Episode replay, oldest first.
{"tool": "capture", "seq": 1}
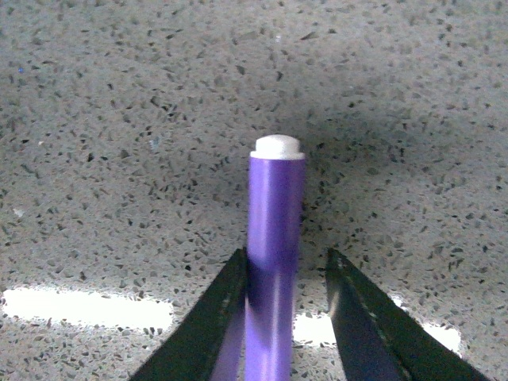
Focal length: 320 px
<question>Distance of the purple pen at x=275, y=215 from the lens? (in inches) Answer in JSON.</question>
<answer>{"estimate_in": 3.4}</answer>
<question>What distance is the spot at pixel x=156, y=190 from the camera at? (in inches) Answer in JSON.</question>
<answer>{"estimate_in": 4.0}</answer>
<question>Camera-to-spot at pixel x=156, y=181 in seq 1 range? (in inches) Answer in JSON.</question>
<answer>{"estimate_in": 4.0}</answer>
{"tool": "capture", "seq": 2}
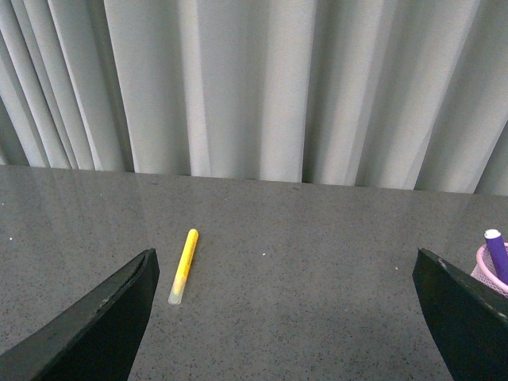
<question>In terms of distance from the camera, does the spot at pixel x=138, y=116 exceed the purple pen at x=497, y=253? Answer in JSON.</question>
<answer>{"estimate": true}</answer>
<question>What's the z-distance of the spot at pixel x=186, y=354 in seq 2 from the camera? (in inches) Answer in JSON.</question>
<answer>{"estimate_in": 13.1}</answer>
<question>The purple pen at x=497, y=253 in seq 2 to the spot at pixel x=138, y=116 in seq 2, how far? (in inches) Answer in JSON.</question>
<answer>{"estimate_in": 23.6}</answer>
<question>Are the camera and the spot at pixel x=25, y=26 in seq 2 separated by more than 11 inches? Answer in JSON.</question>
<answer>{"estimate": true}</answer>
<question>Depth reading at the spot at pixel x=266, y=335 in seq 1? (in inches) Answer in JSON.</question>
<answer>{"estimate_in": 3.7}</answer>
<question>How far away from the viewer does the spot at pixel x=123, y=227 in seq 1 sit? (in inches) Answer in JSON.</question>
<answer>{"estimate_in": 4.1}</answer>
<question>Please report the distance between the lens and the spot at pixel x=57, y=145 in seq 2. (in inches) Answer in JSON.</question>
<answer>{"estimate_in": 26.3}</answer>
